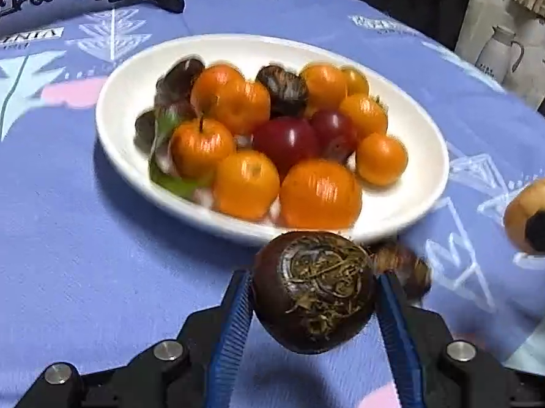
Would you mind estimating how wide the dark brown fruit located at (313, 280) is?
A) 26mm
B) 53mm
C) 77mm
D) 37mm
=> D) 37mm
